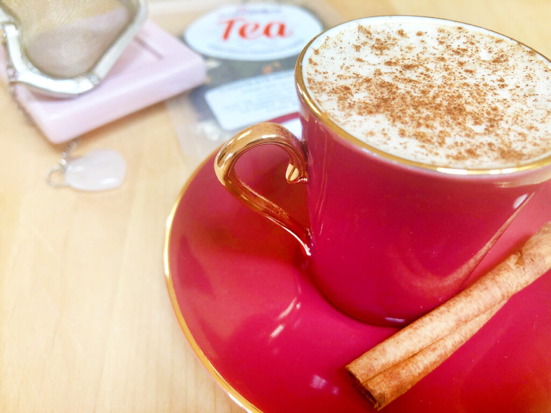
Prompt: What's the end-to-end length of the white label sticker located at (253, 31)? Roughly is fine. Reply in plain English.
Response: Roughly 6 centimetres.

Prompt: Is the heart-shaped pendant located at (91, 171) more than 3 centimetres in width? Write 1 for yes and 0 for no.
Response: 0

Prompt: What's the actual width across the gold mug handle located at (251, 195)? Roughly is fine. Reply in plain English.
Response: 2 centimetres wide.

